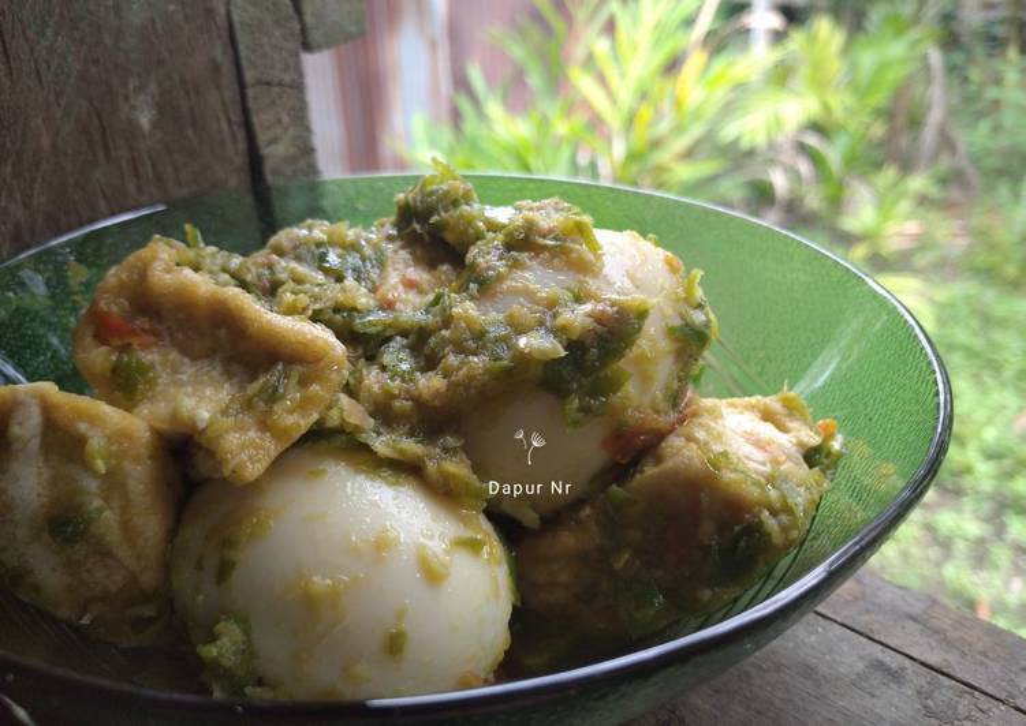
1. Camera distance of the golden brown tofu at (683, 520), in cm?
18.8 centimeters
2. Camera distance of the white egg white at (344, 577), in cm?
17.3 centimeters
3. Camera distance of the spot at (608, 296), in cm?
19.3 centimeters
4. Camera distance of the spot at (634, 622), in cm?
18.9 centimeters
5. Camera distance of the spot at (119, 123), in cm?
25.2 centimeters
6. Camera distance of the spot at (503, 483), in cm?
19.4 centimeters
